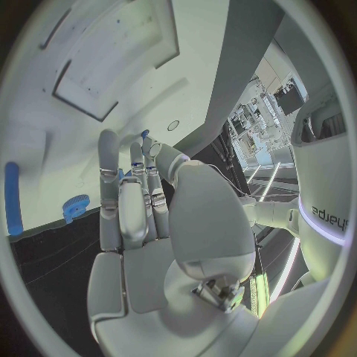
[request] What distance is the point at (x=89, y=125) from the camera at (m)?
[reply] 0.065m
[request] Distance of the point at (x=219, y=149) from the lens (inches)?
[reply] 26.9in
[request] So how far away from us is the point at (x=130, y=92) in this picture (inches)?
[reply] 2.7in
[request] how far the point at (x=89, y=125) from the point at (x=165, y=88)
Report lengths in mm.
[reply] 78mm
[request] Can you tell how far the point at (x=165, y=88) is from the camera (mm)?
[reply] 87mm
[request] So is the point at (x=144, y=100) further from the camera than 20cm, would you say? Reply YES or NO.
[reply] NO
